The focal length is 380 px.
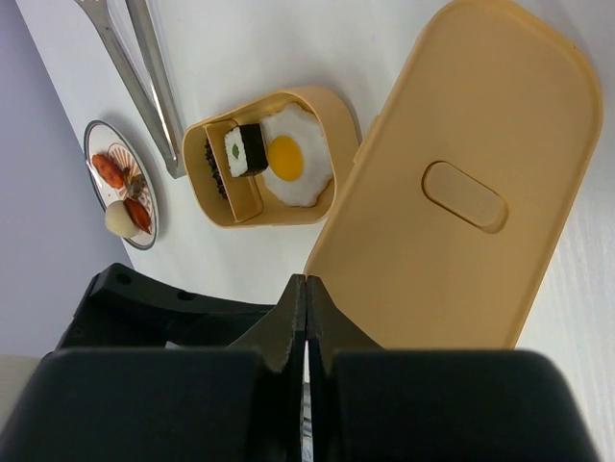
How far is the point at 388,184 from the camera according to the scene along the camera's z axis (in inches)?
6.50

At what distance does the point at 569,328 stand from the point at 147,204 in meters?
0.53

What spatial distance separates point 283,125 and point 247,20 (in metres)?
0.09

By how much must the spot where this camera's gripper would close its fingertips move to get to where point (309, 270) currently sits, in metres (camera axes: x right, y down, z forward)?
(0.001, -0.005, 0.007)

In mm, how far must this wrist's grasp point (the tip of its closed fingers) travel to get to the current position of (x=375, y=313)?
38

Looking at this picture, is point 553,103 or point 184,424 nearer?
point 184,424

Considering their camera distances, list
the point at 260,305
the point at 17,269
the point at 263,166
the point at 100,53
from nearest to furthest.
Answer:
the point at 260,305 → the point at 263,166 → the point at 100,53 → the point at 17,269

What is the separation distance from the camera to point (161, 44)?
399 millimetres

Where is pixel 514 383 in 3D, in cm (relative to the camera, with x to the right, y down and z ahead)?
(1.8, 1.3, 3.2)

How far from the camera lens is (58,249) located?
26.25 inches

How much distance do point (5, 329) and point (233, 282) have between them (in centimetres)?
43.0

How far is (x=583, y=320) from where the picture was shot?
0.23m

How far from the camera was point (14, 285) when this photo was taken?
2.036 feet

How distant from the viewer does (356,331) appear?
9.0 centimetres

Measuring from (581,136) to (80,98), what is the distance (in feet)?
2.15

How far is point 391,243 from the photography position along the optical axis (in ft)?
0.55

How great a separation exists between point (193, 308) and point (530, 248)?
171 millimetres

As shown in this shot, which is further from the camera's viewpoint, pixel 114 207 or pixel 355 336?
pixel 114 207

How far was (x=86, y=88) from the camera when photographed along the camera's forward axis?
1.804 ft

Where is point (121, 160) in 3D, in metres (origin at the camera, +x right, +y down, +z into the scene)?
(-0.288, -0.113, 0.566)

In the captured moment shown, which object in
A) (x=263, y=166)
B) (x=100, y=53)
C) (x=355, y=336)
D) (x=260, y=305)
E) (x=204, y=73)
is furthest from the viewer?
(x=100, y=53)

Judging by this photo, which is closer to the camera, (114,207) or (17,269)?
(114,207)

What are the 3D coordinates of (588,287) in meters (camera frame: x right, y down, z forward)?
(0.165, 0.031, 0.222)

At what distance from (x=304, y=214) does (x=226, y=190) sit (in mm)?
87

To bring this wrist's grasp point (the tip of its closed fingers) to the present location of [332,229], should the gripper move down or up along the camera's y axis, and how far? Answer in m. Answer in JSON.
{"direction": "up", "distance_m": 0.022}

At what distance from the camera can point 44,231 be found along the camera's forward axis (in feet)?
2.14

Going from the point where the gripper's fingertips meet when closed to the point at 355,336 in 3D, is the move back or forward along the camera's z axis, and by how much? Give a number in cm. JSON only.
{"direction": "back", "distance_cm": 6.3}
